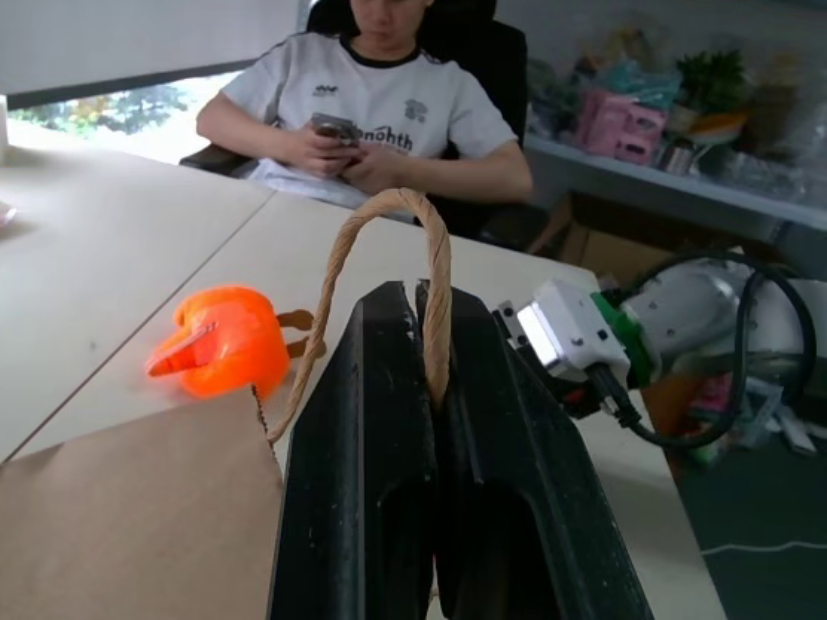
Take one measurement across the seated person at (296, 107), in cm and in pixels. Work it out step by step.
Physical size ~ 47.3 cm
Opposite edges: (208, 140), (435, 56)
Size in the image = sqrt((435 - 208)**2 + (140 - 56)**2) = 242 px
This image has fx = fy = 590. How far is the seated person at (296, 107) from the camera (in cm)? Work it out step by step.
Distance from the camera = focal length * physical size / size in the image = 590 * 47.3 / 242 = 115.3 cm
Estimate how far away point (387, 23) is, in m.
1.041
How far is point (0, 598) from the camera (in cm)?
25.4
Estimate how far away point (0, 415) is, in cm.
34.0
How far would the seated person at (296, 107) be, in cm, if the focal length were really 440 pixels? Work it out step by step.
Distance from the camera = focal length * physical size / size in the image = 440 * 47.3 / 242 = 86.0 cm
